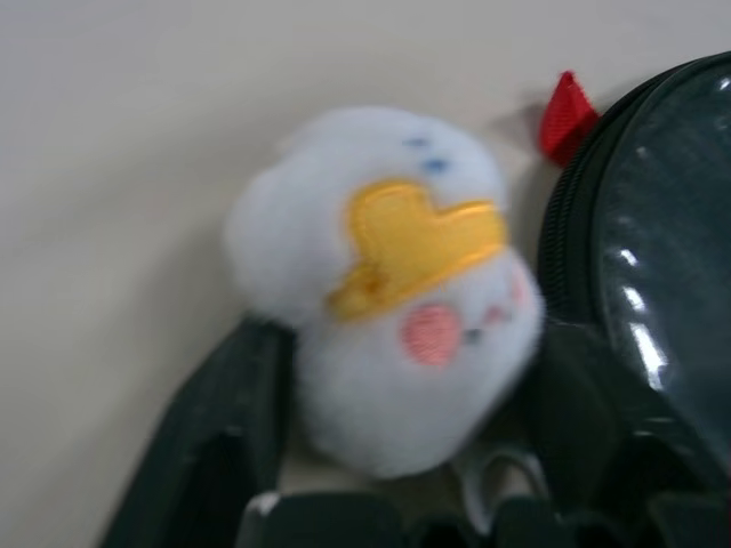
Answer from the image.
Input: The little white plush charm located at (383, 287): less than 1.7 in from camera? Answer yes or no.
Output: No
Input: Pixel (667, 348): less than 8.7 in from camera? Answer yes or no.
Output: Yes
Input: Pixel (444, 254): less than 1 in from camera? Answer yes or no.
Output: No
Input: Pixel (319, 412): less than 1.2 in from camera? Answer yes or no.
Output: No
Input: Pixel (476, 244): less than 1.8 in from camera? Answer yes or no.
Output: No
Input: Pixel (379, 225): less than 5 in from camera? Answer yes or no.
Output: Yes
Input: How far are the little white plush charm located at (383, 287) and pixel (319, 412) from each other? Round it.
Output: 1 in
